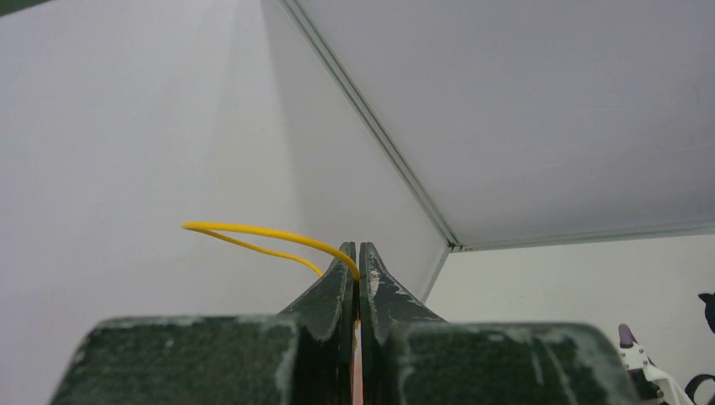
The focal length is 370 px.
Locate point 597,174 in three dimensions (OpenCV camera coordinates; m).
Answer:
(0.495, -0.062, 0.765)

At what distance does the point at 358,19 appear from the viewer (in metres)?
0.811

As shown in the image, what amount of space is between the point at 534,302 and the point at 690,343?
25.1cm

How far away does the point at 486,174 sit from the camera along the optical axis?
2.972ft

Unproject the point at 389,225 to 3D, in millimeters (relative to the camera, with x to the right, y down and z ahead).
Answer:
(68, 58, 962)

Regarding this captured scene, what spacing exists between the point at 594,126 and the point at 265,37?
2.327ft

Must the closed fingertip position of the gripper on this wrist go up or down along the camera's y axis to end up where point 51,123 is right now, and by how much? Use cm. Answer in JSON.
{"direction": "up", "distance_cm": 13.4}

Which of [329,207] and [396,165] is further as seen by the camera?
[396,165]

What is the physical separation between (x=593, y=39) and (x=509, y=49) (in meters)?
0.138

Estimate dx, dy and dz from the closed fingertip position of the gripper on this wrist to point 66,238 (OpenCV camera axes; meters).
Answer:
(-0.421, 0.031, 0.364)

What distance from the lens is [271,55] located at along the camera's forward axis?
80.3cm

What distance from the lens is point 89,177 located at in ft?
1.783

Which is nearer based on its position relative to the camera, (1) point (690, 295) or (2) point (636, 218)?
(1) point (690, 295)

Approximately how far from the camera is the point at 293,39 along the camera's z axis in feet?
2.796

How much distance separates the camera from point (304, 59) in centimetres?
86.5

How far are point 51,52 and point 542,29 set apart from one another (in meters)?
0.799

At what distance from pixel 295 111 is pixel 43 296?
0.548m

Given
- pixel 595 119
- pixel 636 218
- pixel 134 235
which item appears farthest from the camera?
pixel 636 218

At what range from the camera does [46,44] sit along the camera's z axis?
0.536 meters

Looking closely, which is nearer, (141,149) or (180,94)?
(141,149)

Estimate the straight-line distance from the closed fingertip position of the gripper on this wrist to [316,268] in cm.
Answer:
64.9

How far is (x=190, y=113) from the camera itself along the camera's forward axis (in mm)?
662

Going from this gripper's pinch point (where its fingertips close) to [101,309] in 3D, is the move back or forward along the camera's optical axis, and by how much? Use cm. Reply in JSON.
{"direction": "forward", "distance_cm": 37.7}

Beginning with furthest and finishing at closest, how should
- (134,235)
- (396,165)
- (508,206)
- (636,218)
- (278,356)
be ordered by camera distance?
1. (396,165)
2. (508,206)
3. (636,218)
4. (134,235)
5. (278,356)

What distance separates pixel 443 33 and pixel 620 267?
1.895 feet

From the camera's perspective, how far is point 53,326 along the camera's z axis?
0.488 meters

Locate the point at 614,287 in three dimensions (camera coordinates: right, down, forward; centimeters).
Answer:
(47.0, 15.7, 67.6)
